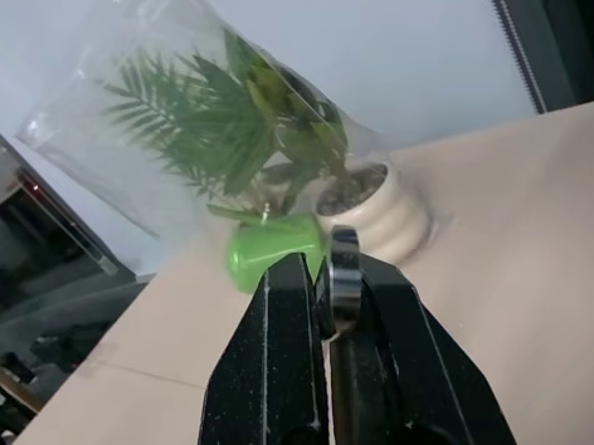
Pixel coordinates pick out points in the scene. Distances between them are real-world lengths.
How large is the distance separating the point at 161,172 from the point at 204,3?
15.5 cm

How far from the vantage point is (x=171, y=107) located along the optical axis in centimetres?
37.9

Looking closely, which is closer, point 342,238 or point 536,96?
point 342,238

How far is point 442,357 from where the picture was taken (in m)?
0.068

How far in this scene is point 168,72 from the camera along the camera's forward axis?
35.9cm

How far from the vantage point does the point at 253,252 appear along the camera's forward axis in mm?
445

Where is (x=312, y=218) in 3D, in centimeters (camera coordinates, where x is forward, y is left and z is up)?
(44.2, -1.4, 0.4)

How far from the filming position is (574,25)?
65.6 cm

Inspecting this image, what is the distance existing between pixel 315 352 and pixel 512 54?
0.697 m

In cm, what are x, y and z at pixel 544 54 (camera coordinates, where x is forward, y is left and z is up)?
(64.8, -31.5, 21.5)

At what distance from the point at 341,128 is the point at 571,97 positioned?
1.385 feet

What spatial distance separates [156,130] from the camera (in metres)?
0.394

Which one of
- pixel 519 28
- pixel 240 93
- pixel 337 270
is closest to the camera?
pixel 337 270

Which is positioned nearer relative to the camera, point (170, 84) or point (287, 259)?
point (287, 259)

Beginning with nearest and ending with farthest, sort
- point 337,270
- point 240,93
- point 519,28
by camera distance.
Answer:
point 337,270 → point 240,93 → point 519,28

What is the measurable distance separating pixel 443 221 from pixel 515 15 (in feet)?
1.077

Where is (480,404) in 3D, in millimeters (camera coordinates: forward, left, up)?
(63, -23, -23)

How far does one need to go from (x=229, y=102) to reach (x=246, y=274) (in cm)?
15.8

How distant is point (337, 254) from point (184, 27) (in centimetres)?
30.8

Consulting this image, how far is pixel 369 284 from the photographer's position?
0.081m

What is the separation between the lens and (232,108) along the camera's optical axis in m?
0.372

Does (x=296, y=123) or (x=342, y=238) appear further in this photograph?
(x=296, y=123)

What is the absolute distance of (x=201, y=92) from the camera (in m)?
0.368
